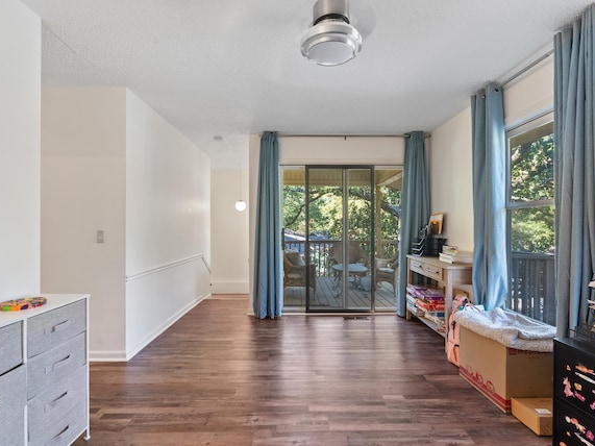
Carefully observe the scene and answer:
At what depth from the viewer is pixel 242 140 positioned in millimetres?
4600

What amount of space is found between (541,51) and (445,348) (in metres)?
2.73

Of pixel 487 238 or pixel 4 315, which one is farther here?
pixel 487 238

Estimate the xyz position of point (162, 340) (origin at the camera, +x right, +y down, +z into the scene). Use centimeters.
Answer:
(-155, 134, 338)

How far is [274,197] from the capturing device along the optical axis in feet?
14.1

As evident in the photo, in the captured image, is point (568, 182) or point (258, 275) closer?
point (568, 182)

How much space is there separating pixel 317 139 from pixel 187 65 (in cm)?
235

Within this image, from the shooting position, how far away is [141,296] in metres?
3.15

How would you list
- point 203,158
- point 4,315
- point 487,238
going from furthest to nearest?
point 203,158 → point 487,238 → point 4,315

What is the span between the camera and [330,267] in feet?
14.9

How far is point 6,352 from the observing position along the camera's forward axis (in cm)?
128

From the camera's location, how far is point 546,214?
8.30 ft

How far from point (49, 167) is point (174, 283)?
1.96m

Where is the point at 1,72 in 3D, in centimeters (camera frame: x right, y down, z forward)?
(-163, -83, 162)

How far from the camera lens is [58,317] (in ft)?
5.17

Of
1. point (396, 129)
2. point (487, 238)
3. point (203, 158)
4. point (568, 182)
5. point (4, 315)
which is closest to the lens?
point (4, 315)

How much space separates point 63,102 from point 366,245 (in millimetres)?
3982

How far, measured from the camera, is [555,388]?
174 cm

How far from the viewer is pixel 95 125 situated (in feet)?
9.32

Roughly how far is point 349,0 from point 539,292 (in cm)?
277

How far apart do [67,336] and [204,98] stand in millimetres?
2427

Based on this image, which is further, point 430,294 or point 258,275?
point 258,275

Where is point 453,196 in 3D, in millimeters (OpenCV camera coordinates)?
(1932, -329, 3736)
